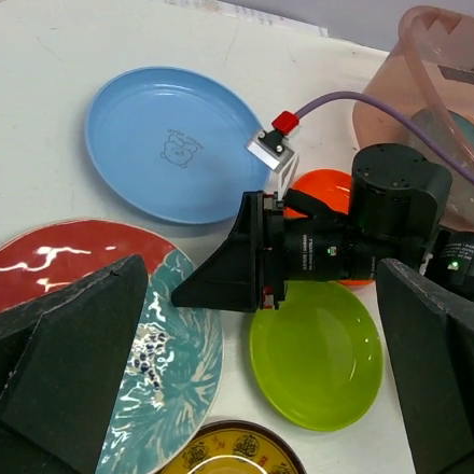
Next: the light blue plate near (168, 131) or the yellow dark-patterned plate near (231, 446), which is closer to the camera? The yellow dark-patterned plate.
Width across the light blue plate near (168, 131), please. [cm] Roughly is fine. About 20 cm.
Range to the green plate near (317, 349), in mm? About 429 mm.
